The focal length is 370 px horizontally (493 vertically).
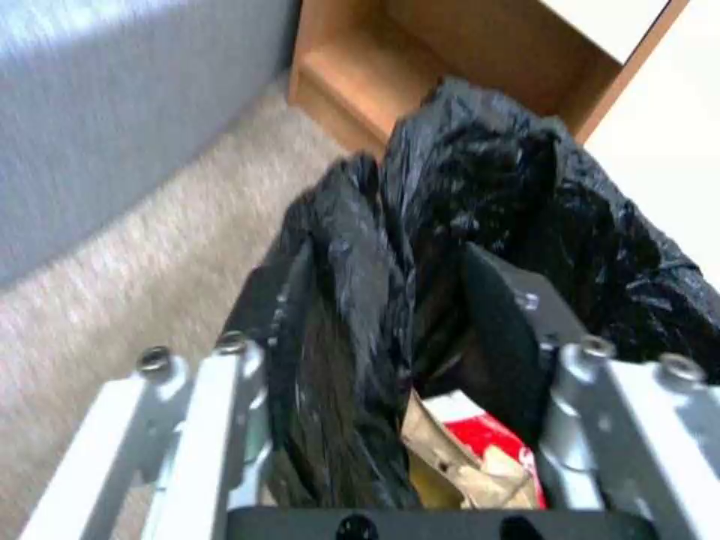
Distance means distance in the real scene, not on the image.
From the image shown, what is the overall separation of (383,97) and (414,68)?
0.123 meters

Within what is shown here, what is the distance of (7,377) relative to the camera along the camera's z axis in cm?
31.7

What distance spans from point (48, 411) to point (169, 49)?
0.273 metres

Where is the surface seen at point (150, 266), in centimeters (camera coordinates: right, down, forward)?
(-23.8, -0.3, 41.1)

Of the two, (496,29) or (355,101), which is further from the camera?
(496,29)

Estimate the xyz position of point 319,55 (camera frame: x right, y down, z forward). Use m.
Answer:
(-0.065, -0.263, 0.592)

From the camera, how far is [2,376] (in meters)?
0.316

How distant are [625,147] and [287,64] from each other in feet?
2.086

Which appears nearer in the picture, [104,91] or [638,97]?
[104,91]

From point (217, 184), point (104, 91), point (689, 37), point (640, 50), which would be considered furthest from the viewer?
point (689, 37)

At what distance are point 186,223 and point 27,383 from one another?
196 mm

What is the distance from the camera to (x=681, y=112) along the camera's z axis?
625mm

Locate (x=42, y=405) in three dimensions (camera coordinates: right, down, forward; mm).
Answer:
(-278, 88, 315)

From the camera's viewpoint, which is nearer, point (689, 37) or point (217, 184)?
point (217, 184)

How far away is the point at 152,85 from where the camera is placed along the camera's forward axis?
1.170ft

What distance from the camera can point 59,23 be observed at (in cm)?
28.4

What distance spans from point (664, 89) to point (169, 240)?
80.3 centimetres

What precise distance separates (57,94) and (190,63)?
0.446 feet

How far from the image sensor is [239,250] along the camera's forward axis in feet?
1.519

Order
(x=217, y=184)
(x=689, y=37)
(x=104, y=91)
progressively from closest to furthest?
(x=104, y=91) → (x=217, y=184) → (x=689, y=37)

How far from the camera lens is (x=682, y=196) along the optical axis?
67.8cm

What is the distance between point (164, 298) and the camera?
1.310 ft

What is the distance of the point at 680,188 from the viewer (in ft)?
2.211
